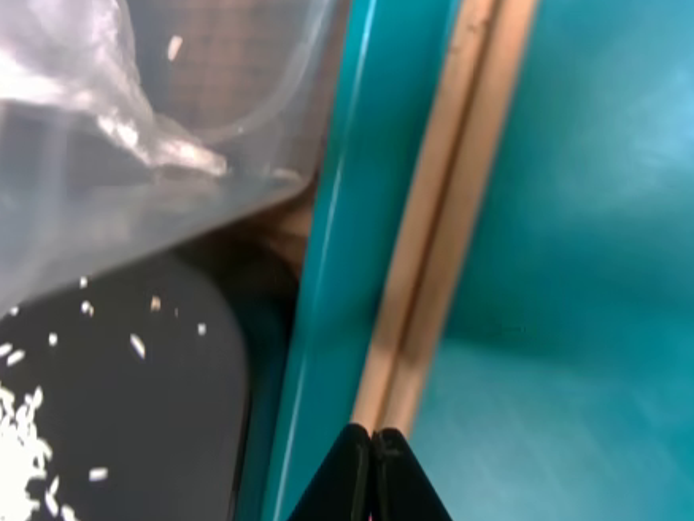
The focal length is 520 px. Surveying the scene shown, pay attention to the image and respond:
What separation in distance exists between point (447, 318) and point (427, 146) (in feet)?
0.130

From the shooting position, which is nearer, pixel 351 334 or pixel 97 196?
pixel 351 334

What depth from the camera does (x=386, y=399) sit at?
124mm

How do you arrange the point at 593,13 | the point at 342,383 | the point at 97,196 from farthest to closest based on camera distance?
1. the point at 97,196
2. the point at 342,383
3. the point at 593,13

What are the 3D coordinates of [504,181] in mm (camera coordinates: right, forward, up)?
(34, 110, 17)

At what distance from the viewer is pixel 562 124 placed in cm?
10.4

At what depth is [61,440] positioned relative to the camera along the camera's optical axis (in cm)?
15.9

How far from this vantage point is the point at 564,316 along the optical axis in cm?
11.1

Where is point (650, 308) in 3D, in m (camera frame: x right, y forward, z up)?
(0.064, 0.105, -0.010)

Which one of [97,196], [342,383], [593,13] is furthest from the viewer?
[97,196]

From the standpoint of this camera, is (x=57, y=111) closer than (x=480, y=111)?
No

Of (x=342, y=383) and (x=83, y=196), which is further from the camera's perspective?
(x=83, y=196)

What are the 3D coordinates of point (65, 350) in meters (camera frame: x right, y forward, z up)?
(-0.081, 0.153, -0.026)

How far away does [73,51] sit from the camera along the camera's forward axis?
133 millimetres

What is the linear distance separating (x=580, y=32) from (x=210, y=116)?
0.084 meters

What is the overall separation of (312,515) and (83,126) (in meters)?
0.117

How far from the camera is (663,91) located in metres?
0.097

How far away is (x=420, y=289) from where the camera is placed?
0.117m

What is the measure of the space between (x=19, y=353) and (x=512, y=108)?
0.154 meters

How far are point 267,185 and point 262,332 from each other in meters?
0.035

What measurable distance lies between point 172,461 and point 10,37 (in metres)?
0.121

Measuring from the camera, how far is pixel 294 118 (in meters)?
0.120

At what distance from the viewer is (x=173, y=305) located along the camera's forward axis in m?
0.139
